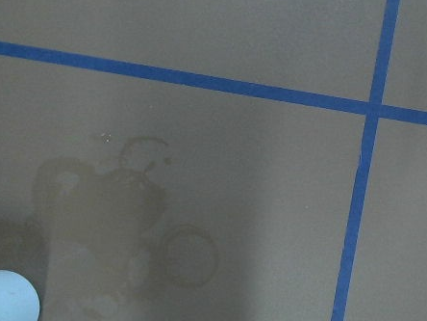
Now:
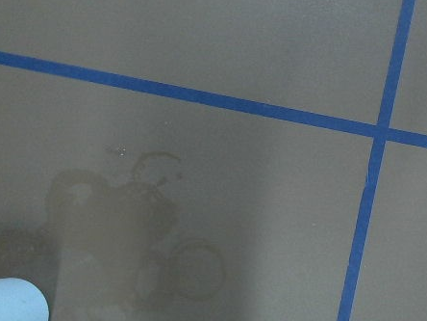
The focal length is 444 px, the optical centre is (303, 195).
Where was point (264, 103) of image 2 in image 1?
[252, 83]
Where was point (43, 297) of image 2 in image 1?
[33, 288]
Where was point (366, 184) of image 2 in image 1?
[360, 163]
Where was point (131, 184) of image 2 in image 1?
[118, 171]
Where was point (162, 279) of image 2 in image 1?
[153, 267]
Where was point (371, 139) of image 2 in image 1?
[363, 116]
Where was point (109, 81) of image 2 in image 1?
[91, 65]
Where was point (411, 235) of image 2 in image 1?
[407, 215]
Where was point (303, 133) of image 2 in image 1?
[293, 113]
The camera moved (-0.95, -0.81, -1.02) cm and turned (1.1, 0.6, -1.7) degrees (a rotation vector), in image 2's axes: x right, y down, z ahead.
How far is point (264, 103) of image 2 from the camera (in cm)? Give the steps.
Same point in image 1: (252, 83)
Lens distortion: small
With the camera's turn undone = (252, 83) rotated by (-1.1, -0.6, 1.7) degrees = (251, 90)
Parallax in x = 251 - 264 = -13 px
Pixels from centre = 251 - 303 = -52 px
Depth = (focal length * move right - pixels from centre * move ahead) / parallax = (444 * (-0.95) - (-52) * (-1.02)) / (-13) = (-421.8 - 53.04) / (-13) = -474.84 / (-13) = 36.5 cm
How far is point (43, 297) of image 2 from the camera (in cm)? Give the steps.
Same point in image 1: (33, 288)
Lens distortion: small
With the camera's turn undone = (33, 288) rotated by (-1.1, -0.6, 1.7) degrees = (23, 289)
Parallax in x = 23 - 43 = -20 px
Pixels from centre = 23 - 303 = -280 px
Depth = (focal length * move right - pixels from centre * move ahead) / parallax = (444 * (-0.95) - (-280) * (-1.02)) / (-20) = (-421.8 - 285.6) / (-20) = -707.4 / (-20) = 35.4 cm
